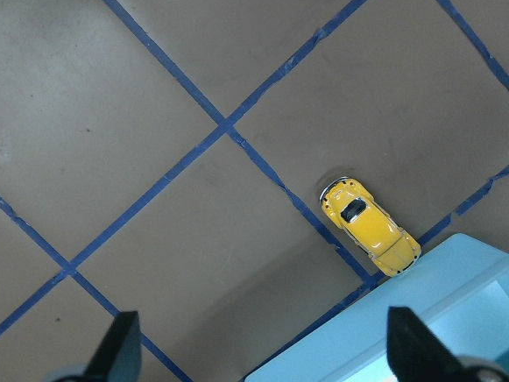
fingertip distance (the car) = 27 cm
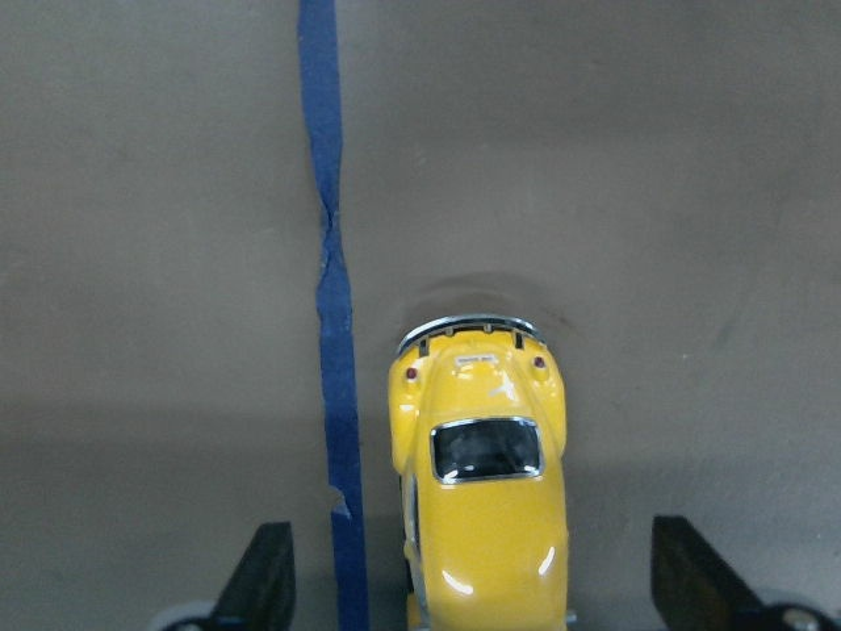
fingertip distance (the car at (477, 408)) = 4 cm
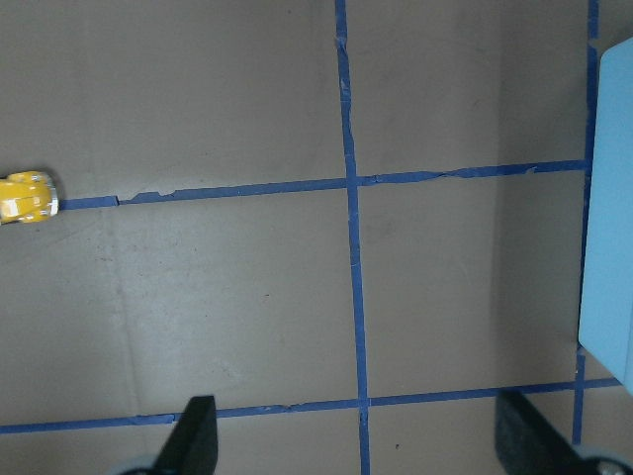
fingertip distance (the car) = 40 cm
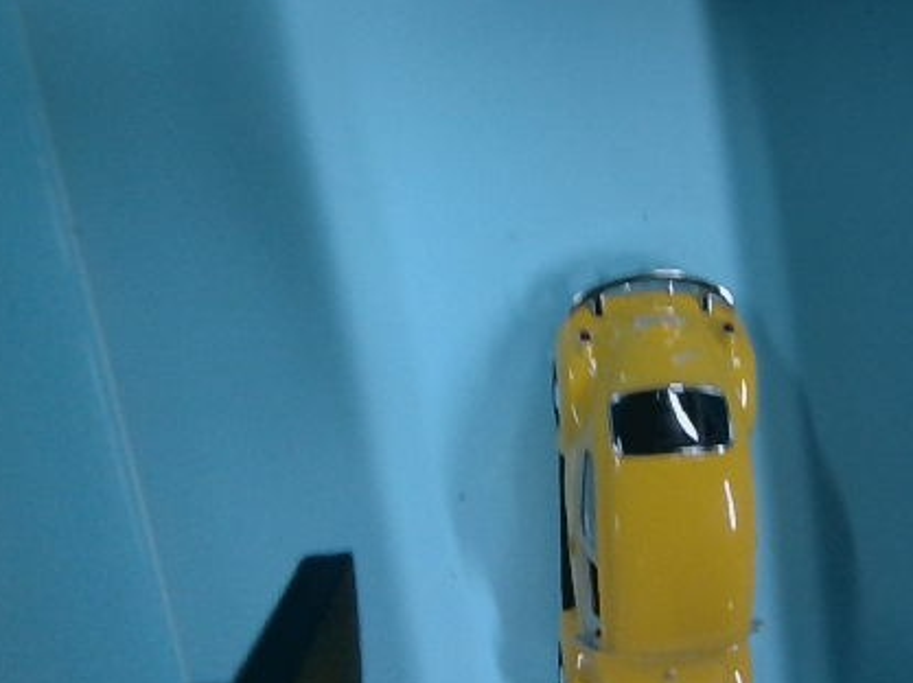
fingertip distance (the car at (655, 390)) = 7 cm
